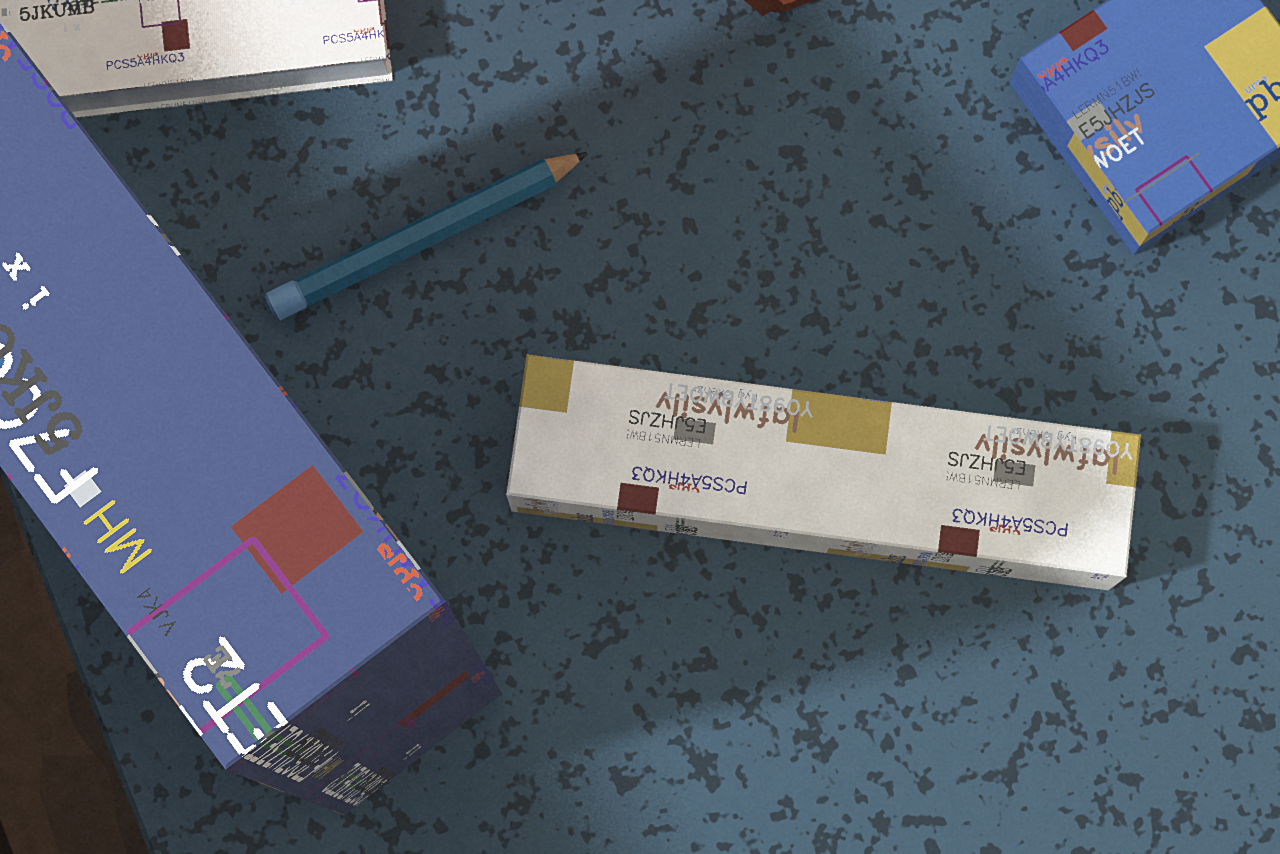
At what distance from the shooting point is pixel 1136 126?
889 mm

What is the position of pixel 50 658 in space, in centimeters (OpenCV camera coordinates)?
(-35.3, 13.9, 166.9)

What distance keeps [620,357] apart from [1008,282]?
0.13m

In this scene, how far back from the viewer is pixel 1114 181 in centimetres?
88.6

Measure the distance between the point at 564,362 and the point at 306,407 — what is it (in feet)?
0.30

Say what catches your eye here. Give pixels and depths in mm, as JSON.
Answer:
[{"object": "box", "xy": [824, 473], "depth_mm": 862}]

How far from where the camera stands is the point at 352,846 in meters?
0.88

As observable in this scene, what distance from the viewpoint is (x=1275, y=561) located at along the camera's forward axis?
893 millimetres

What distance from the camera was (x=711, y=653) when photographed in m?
0.89

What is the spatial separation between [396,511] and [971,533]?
184 mm

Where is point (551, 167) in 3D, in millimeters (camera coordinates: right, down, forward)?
(-29, -84, 908)

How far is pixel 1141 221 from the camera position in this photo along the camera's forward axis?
2.899 ft

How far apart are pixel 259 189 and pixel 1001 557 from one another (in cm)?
27.0

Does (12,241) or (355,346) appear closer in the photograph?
(12,241)

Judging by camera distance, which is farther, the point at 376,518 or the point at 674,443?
the point at 674,443

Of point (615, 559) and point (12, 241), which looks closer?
point (12, 241)

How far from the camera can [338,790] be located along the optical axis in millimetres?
812

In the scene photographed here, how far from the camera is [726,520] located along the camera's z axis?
86.0cm
